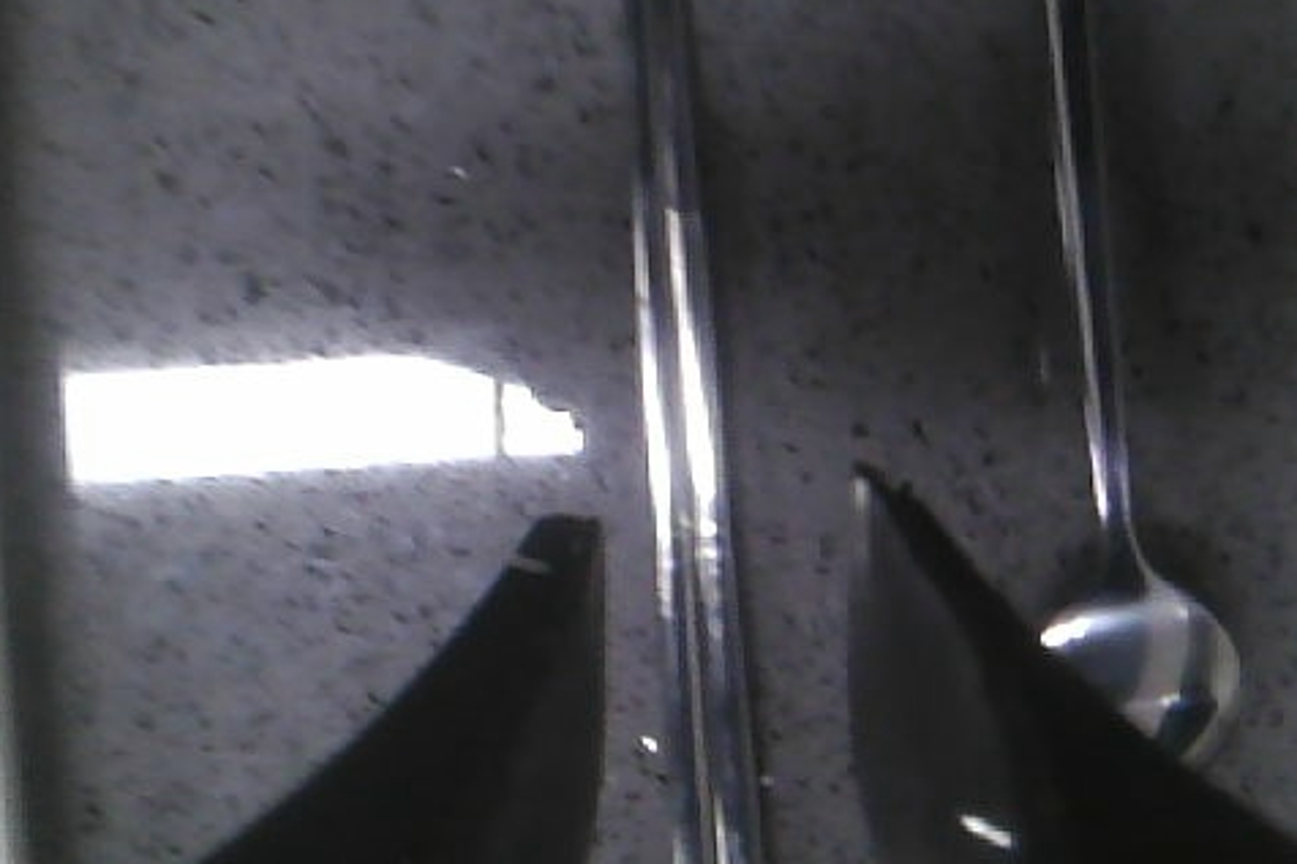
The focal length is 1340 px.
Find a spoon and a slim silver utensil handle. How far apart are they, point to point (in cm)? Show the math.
Spoon: pixel (1137, 636), depth ≈ 21.1 cm
Slim silver utensil handle: pixel (712, 772), depth ≈ 21.1 cm
Gap in the image plane ≈ 7.0 cm
Depth gap = 21.1 - 21.1 = 0.0 cm
Straight-line distance = sqrt(gap in the image plane^2 + depth gap^2) = sqrt(7.0^2 + 0.0^2) = 7.0 cm
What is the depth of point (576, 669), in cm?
9.6
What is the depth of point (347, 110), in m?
0.196
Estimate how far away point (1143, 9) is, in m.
0.200
